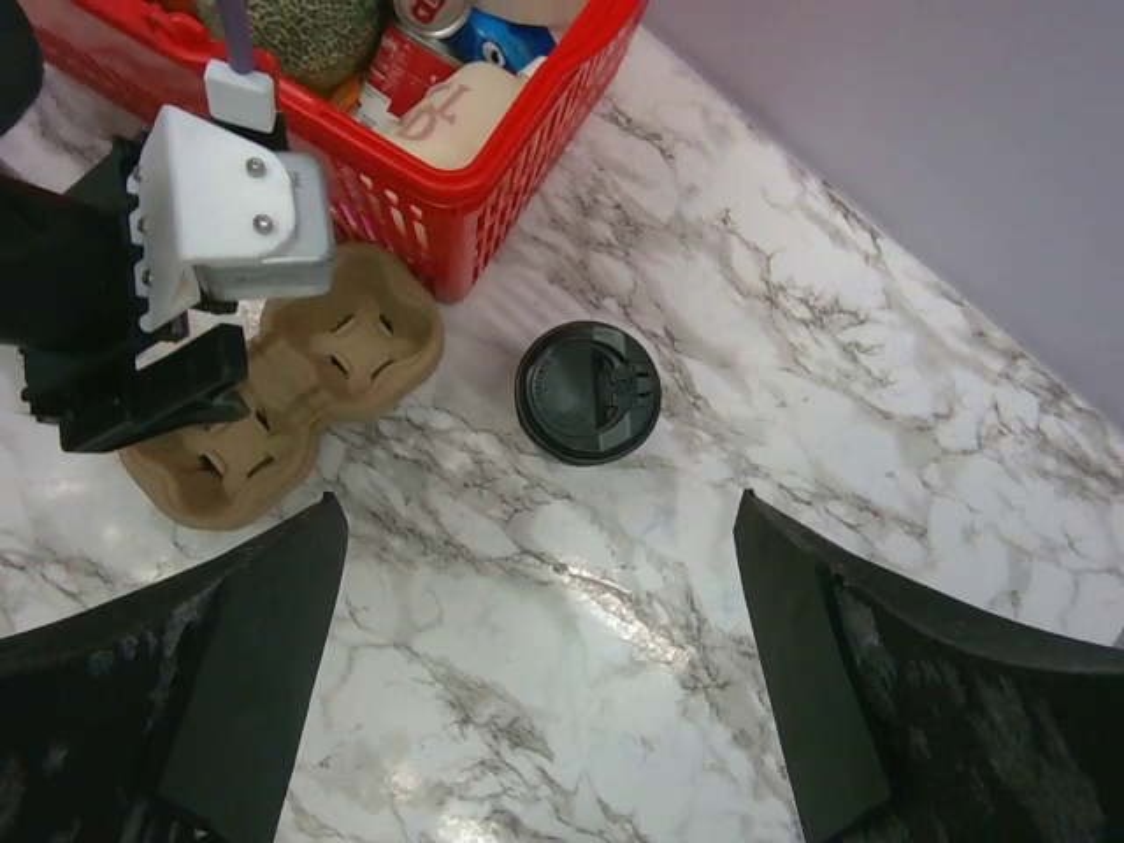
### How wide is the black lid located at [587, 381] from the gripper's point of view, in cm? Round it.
~9 cm

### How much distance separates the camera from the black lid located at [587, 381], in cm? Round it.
~41 cm

